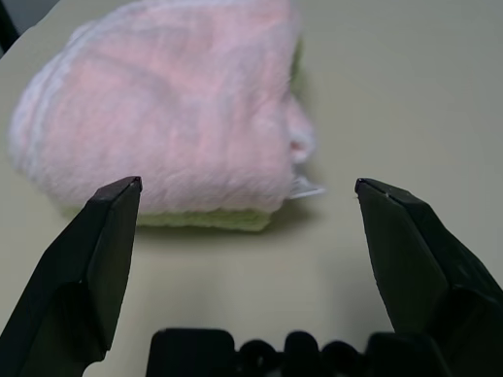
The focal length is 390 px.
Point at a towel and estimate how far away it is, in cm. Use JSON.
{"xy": [175, 101], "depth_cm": 17.5}
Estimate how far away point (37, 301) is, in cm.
7.0
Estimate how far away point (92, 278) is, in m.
0.078
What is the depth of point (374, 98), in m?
0.272
